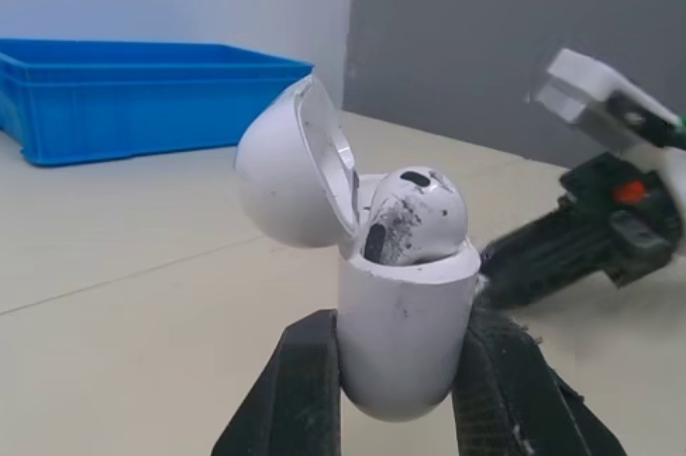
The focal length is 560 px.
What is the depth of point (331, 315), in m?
0.087
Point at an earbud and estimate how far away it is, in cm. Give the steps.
Location: (416, 225)
Edges: (369, 216), (466, 216)
Apparent size = 466 - 369 = 97 px
Physical size ≈ 1.4 cm
Depth = focal length · physical size / apparent size = 560 · 1.4 / 97 = 8.1 cm
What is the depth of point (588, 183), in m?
0.263
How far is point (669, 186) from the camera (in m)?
0.236
